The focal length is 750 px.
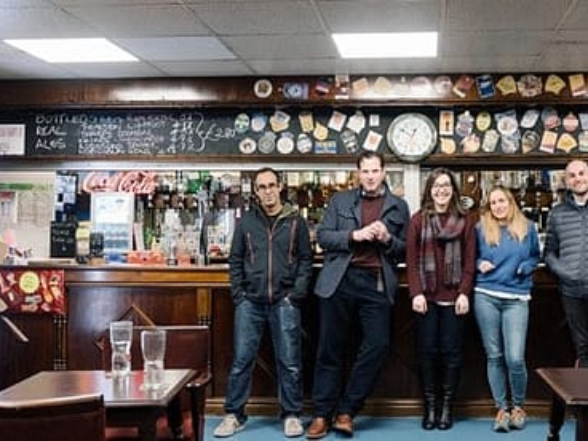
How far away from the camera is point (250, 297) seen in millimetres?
4519

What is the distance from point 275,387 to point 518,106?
8.40ft

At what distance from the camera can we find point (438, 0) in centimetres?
364

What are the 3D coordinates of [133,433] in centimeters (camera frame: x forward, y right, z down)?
(287, -58, 78)

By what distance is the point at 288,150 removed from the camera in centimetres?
551

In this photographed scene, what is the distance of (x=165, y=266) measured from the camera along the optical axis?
5160 millimetres

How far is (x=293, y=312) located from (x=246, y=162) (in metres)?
1.53

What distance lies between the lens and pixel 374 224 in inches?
168

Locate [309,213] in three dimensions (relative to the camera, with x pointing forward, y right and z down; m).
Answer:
(6.62, 0.14, -0.06)

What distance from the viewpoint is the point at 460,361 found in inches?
173

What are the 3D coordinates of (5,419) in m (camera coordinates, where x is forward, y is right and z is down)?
(1.92, -0.68, 0.48)

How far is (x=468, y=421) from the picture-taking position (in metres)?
4.64

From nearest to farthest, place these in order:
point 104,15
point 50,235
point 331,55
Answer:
point 104,15
point 331,55
point 50,235

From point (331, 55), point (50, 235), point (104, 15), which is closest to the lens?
point (104, 15)

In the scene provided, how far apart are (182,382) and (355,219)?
204 cm

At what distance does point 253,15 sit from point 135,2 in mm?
584

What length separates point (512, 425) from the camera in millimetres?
4405

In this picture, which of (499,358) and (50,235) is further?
(50,235)

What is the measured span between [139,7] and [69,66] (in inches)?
62.9

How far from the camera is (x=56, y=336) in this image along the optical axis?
17.4 feet

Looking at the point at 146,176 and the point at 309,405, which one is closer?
the point at 309,405

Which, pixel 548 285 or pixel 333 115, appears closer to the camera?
pixel 548 285

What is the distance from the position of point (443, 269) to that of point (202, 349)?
1.65 metres
